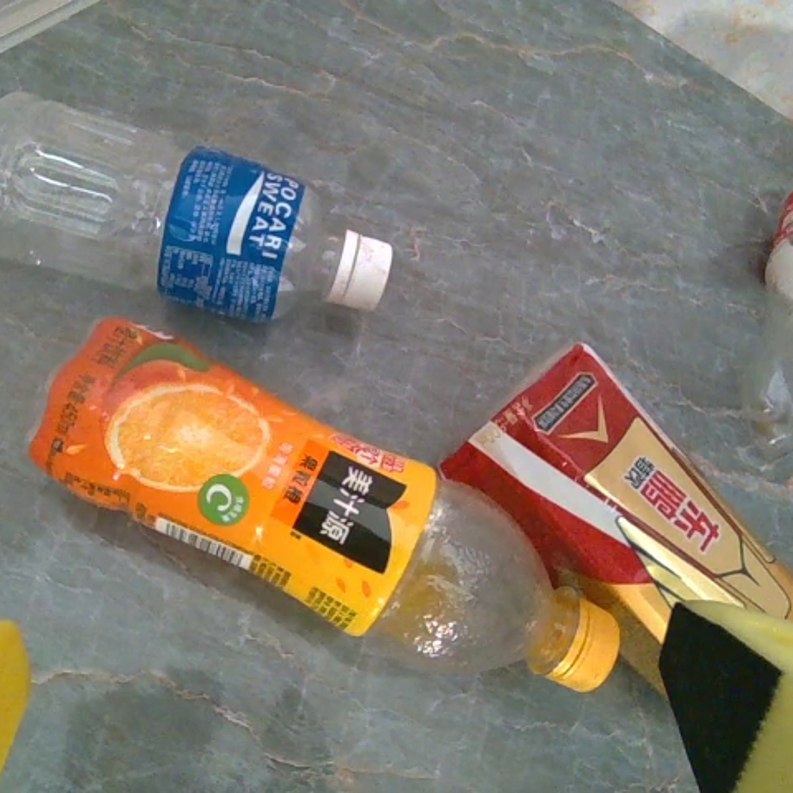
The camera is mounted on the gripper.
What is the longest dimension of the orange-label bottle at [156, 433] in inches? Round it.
about 5in
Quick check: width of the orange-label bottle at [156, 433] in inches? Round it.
about 2in
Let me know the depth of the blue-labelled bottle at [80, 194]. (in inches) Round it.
about 9in
